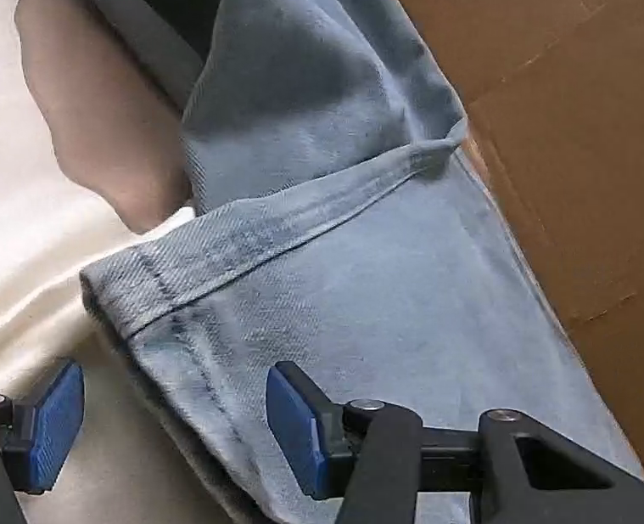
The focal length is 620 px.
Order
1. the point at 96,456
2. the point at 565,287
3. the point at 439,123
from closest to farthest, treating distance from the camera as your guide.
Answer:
the point at 96,456 → the point at 439,123 → the point at 565,287

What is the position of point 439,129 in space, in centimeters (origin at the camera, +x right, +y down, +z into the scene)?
(7.9, -8.5, 40.3)

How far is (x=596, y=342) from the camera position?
1.498 feet

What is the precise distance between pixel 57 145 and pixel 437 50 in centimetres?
45.4

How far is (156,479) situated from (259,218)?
0.293 feet

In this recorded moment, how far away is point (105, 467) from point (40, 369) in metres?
0.03

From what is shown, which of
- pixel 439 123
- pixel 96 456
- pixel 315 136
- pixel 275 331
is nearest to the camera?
pixel 96 456

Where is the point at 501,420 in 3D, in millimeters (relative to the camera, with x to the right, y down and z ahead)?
(30, 26, 98)

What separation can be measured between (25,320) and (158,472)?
61 millimetres

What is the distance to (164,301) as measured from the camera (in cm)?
16.9

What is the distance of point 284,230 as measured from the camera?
0.21 metres

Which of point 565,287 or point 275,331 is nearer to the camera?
point 275,331

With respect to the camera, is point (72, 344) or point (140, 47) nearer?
point (72, 344)

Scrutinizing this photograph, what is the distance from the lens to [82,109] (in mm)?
222

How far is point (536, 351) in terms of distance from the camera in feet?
1.26

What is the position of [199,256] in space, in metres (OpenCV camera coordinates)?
(-0.035, -0.001, 0.181)

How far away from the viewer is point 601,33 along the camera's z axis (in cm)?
47.0

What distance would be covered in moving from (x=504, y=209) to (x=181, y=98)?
34.3 cm

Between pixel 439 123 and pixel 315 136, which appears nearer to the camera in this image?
pixel 315 136

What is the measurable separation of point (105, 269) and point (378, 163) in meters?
0.17

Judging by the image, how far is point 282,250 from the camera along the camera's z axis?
21.0 centimetres

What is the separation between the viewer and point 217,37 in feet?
0.73

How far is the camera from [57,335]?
171mm
